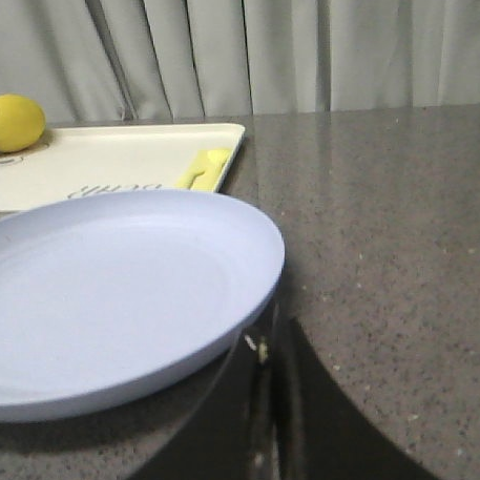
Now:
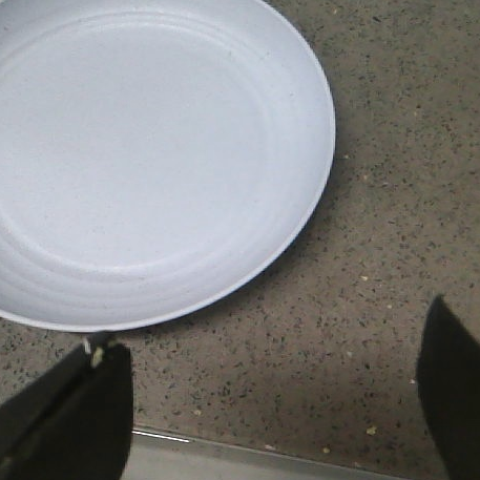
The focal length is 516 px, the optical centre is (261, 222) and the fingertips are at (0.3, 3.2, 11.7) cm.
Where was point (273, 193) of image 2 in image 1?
[237, 310]
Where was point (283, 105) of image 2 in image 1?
[242, 257]
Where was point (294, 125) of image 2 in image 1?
[253, 265]
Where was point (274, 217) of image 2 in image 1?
[238, 321]
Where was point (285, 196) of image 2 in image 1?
[247, 307]
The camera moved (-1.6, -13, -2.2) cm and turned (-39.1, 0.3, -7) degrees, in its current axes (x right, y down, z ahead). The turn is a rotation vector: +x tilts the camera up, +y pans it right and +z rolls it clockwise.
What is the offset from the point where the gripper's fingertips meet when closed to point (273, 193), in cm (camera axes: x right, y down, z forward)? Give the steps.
Same point in image 1: (237, 310)
Lens distortion: small
With the camera's turn undone = (237, 310) rotated by (39.1, -0.3, 7) degrees = (243, -73)
Shift in y = -73 − 193 = -266 px
Pixels from centre = -73 − 222 = -295 px
Depth = (focal length × move down − pixels from centre × move ahead) / shift = (516 × (-13) − (-295) × (-2.2)) / (-266) = (-6708 − 649) / (-266) = -7357 / (-266) = 27.7 cm
Right of the camera = (x − centre x) × depth / focal length = (273 − 261) × 27.7 / 516 = 0.6 cm
Down from the camera = (y − centre y) × depth / focal length = (193 − 222) × 27.7 / 516 = -1.6 cm
From the fingertips = (right, down, depth) − fingertips = (0.6, -1.6, 27.7) − (0.3, 3.2, 11.7) = (0.3, -4.8, 16.0) cm
Between the fingers? no
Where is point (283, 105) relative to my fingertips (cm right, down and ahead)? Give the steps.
Same point in image 1: (242, 257)
Lens distortion: small
With the camera's turn undone = (242, 257) rotated by (39.1, -0.3, 7) degrees = (255, -145)
Shift in y = -145 − 105 = -250 px
Pixels from centre = -145 − 222 = -367 px
Depth = (focal length × move down − pixels from centre × move ahead) / shift = (516 × (-13) − (-367) × (-2.2)) / (-250) = (-6708 − 807.4) / (-250) = -7515.4 / (-250) = 30.1 cm
Right of the camera = (x − centre x) × depth / focal length = (283 − 261) × 30.1 / 516 = 1.3 cm
Down from the camera = (y − centre y) × depth / focal length = (105 − 222) × 30.1 / 516 = -6.8 cm
From the fingertips = (right, down, depth) − fingertips = (1.3, -6.8, 30.1) − (0.3, 3.2, 11.7) = (1.0, -10.0, 18.4) cm
Between the fingers? no
